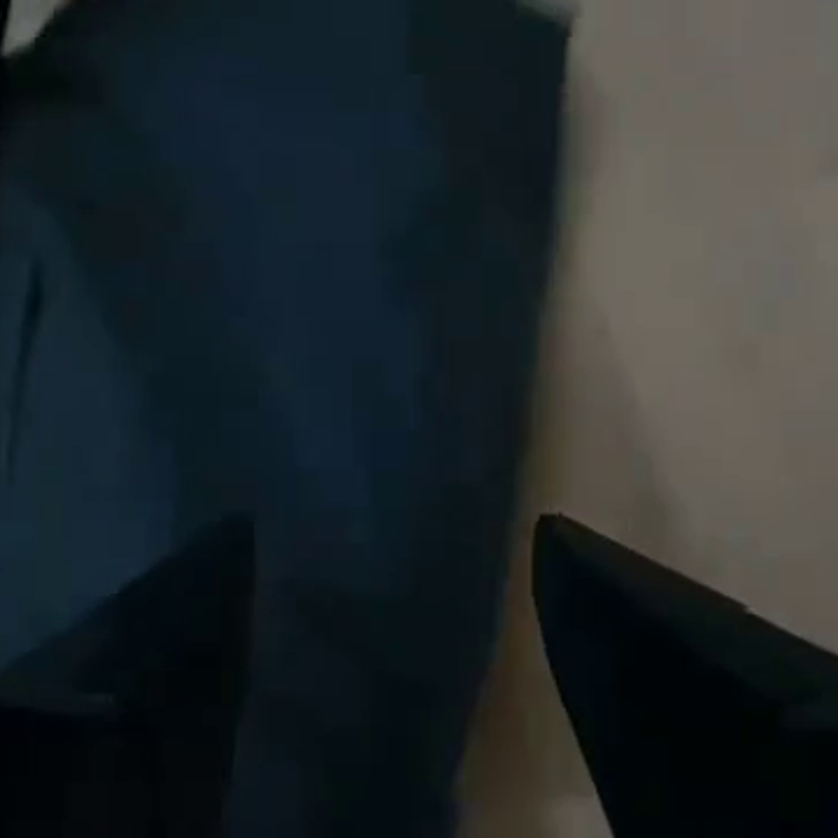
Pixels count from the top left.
Is the dark garment @ 217,336 on the gripper's right or left side?
Left.
In the picture from the camera on the wrist, what's the up/down difference between the dark garment @ 217,336 and the gripper's direction line?
Up: 0.009m.
